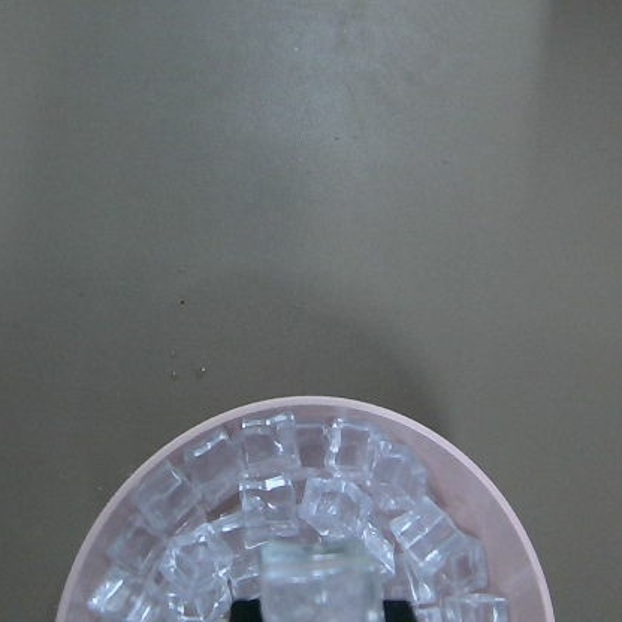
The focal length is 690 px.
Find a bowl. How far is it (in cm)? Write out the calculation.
Pixel: (111, 547)
Opposite edges: (105, 509), (510, 509)
Apparent span = 510 - 105 = 405 px
Real span ≈ 16.4 cm
Depth = focal length × real span / apparent span = 690 × 16.4 / 405 = 27.9 cm
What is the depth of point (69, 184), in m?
0.383
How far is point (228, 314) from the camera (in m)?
0.381
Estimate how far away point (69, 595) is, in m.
0.263
